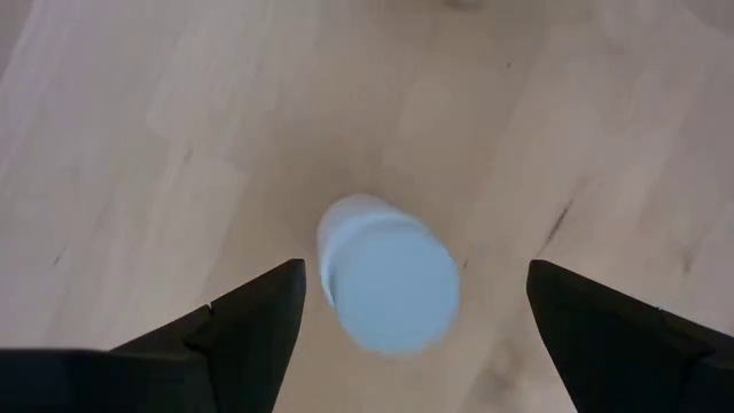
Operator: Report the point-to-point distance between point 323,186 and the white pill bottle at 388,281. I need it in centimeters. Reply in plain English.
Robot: That's roughly 7.6 cm.
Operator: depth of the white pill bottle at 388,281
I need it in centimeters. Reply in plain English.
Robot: Maybe 10.3 cm.
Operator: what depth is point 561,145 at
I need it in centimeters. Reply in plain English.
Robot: Roughly 18.6 cm.
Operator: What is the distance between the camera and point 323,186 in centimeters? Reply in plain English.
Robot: Roughly 16.8 cm.
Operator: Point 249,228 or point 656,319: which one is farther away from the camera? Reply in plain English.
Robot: Point 249,228 is farther.
